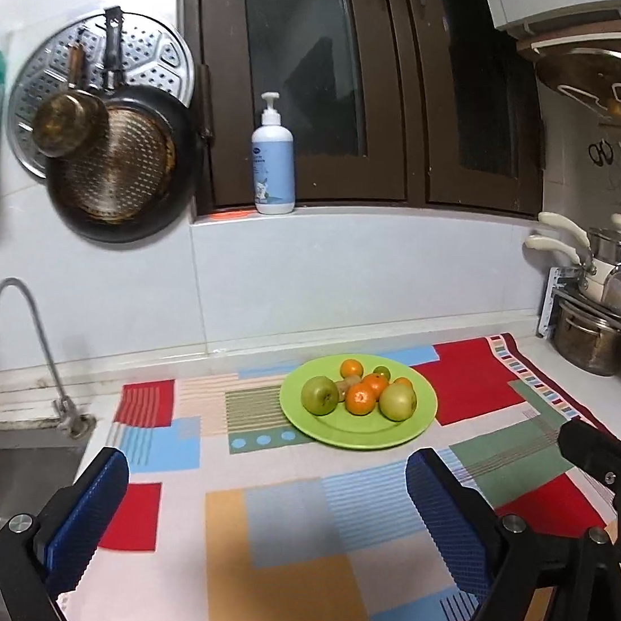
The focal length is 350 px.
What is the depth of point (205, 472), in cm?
37.7
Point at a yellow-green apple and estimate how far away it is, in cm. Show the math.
Location: (397, 401)
Endpoints: (389, 420), (405, 384)
Span in pixels = sqrt((405 - 389)^2 + (420 - 384)^2) = 39 px
Real span: about 4.9 cm
Distance from the camera = focal length * real span / span in pixels = 350 * 4.9 / 39 = 44.0 cm
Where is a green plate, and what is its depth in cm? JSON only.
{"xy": [384, 441], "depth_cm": 37.9}
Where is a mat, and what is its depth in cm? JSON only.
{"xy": [283, 540], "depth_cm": 29.2}
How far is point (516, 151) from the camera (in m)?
0.510
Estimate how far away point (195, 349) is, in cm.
54.4
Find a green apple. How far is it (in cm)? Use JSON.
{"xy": [319, 395], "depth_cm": 43.3}
